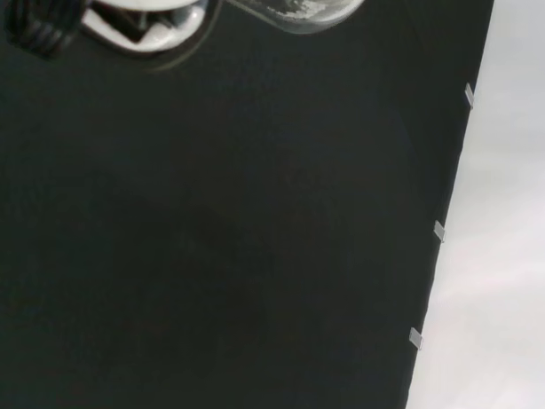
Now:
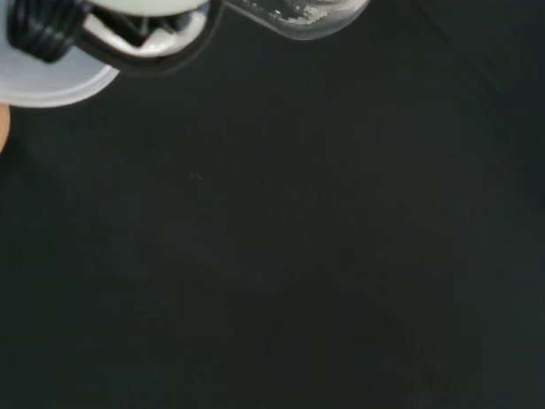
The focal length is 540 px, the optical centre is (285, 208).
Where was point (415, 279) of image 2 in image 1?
[313, 223]
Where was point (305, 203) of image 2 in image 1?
[225, 123]
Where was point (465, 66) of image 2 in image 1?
[405, 22]
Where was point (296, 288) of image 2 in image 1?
[197, 209]
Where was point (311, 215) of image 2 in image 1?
[228, 137]
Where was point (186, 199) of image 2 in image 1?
[96, 86]
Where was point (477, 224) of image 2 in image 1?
[379, 182]
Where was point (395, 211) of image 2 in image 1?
[310, 152]
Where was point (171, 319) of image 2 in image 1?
[56, 216]
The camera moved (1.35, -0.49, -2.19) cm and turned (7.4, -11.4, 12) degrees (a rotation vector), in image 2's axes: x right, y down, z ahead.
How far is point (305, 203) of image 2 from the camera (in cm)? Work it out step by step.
Same point in image 1: (225, 123)
Lens distortion: small
Without the rotation = (225, 123) rotated by (-7.4, 11.4, -12) degrees = (323, 196)
Disparity in x = 323 − 305 = 18 px
Pixels from centre = 323 − 285 = 38 px
Depth = (focal length × move right − pixels from centre × move ahead) / disparity = (540 × 1.35 − 38 × (-2.19)) / 18 = (729 − (-83.22)) / 18 = 812.22 / 18 = 45.1 cm
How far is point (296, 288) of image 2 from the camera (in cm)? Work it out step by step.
Same point in image 1: (197, 209)
Lens distortion: small
Without the rotation = (197, 209) rotated by (-7.4, 11.4, -12) degrees = (314, 286)
Disparity in x = 314 − 296 = 18 px
Pixels from centre = 314 − 285 = 29 px
Depth = (focal length × move right − pixels from centre × move ahead) / disparity = (540 × 1.35 − 29 × (-2.19)) / 18 = (729 − (-63.51)) / 18 = 792.51 / 18 = 44.0 cm
